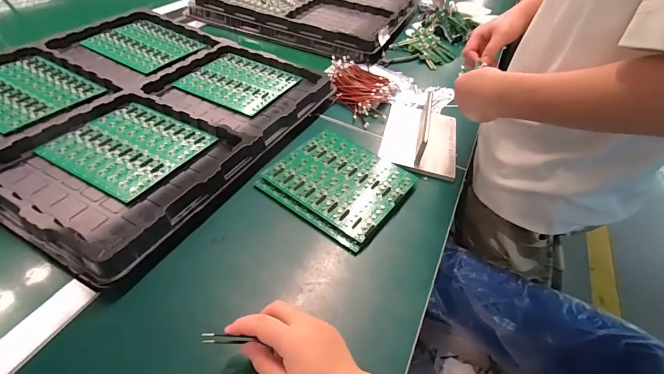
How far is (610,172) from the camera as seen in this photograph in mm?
474

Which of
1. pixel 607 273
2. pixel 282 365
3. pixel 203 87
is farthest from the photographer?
pixel 607 273

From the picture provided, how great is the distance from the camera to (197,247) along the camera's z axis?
0.45 meters

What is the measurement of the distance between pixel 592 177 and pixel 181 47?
83.4cm

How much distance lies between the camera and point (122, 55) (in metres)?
0.71

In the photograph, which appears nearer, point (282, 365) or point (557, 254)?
point (282, 365)

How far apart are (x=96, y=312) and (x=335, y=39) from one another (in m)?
0.74

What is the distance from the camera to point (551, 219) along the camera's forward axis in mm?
516

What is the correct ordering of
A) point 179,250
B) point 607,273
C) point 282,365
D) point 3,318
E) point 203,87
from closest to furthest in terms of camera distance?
1. point 282,365
2. point 179,250
3. point 203,87
4. point 3,318
5. point 607,273

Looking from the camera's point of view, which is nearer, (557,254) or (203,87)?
(557,254)

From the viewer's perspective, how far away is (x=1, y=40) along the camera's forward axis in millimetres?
1168

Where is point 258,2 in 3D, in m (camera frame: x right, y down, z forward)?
(-0.211, -0.528, 0.959)

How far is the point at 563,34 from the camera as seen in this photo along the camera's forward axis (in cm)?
42.3

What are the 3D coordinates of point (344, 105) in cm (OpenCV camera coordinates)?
(2.6, -17.4, 70.8)

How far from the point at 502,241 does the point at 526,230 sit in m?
0.05

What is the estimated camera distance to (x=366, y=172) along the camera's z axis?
557 mm

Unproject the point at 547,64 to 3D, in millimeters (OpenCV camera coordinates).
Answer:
(295, -168, 456)

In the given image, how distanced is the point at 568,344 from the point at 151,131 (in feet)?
2.73

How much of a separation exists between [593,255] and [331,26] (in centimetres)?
138.7

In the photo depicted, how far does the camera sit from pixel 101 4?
4.537 feet

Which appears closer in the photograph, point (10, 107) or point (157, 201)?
point (157, 201)

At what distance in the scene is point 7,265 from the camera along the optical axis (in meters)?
0.79

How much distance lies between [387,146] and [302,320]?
38.3 centimetres
